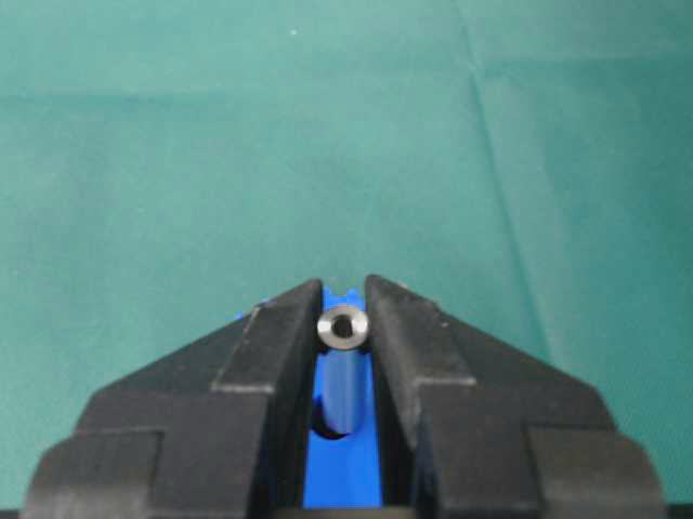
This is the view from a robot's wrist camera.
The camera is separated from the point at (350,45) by 0.269 metres.
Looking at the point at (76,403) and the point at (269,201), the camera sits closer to the point at (76,403).
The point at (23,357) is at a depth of 0.212 metres.
